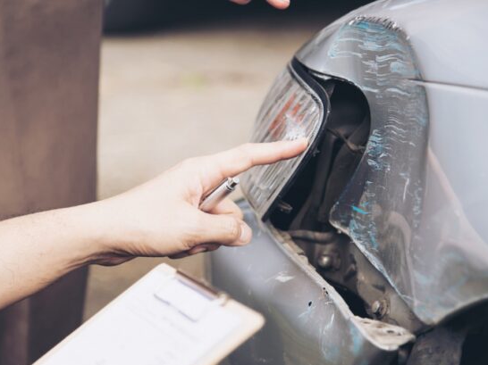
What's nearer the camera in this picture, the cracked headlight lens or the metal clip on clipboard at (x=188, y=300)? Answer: The metal clip on clipboard
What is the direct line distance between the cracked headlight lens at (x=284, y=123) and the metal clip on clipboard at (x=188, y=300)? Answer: Approximately 30.4 cm
